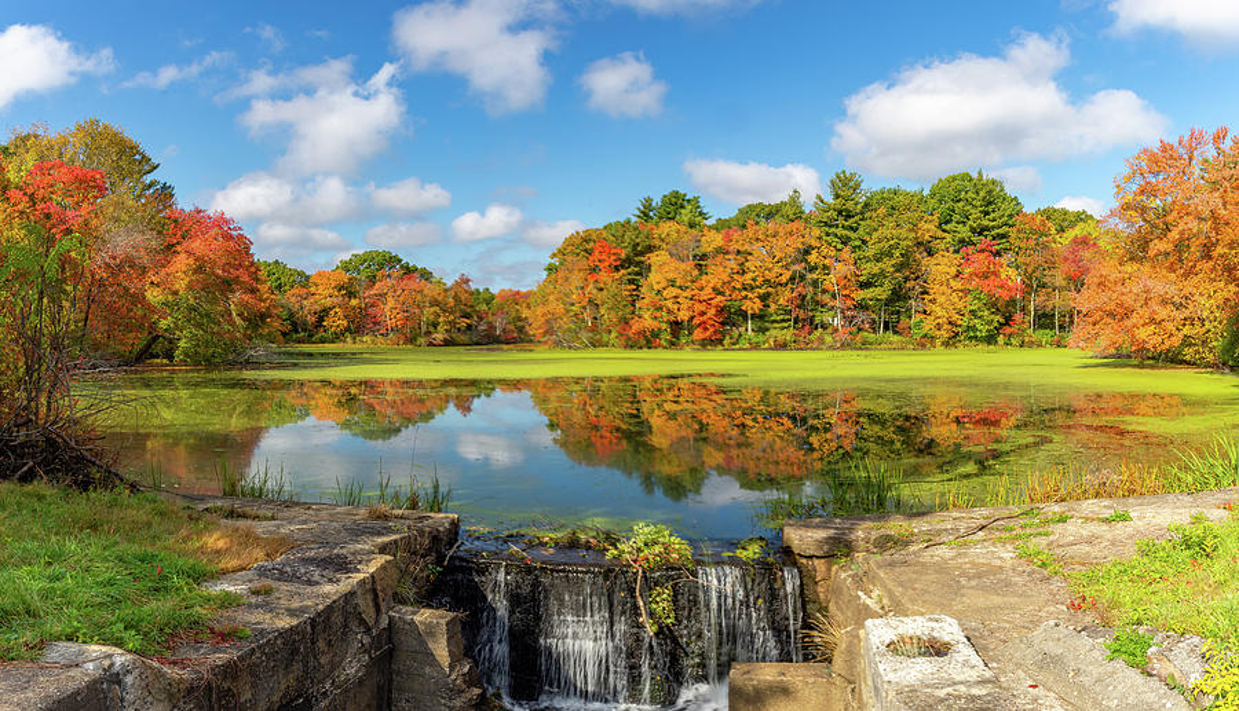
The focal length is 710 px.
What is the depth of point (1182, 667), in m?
3.010
